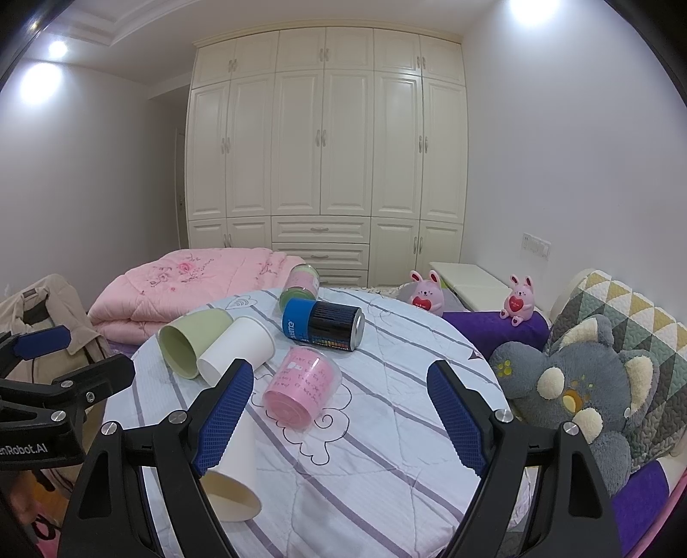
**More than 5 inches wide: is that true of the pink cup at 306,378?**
No.

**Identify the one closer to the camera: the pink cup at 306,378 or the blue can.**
The pink cup.

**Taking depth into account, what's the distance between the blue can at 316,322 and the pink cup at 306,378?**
~5.1 inches.

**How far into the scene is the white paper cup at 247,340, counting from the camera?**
~11.8 inches.

